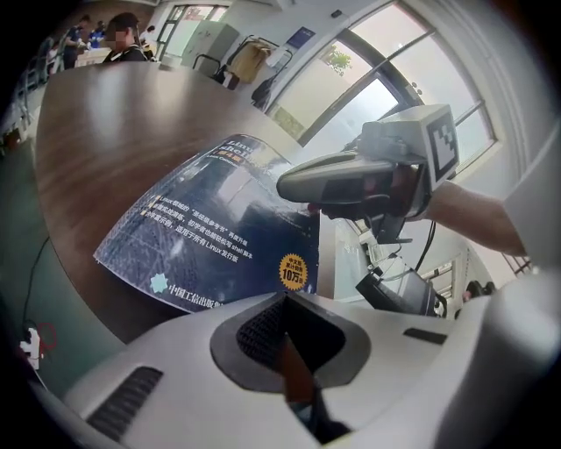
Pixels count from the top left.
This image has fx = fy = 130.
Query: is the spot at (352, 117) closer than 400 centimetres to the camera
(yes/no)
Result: Yes.
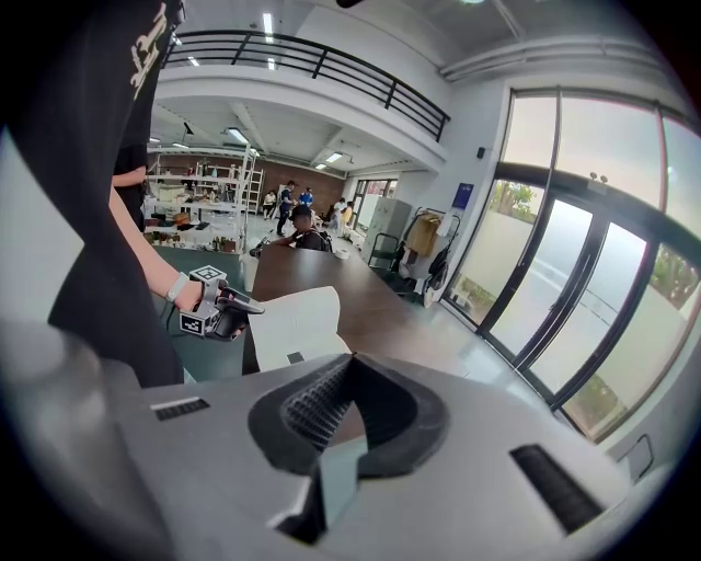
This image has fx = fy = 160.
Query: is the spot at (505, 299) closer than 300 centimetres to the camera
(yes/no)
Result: Yes.
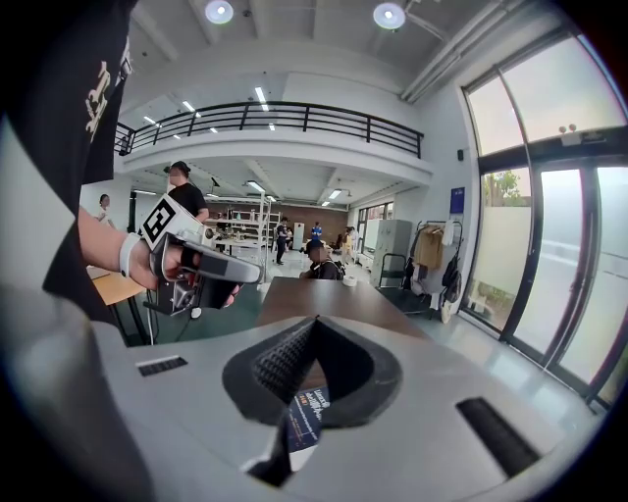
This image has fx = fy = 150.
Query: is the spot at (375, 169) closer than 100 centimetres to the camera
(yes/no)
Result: No.
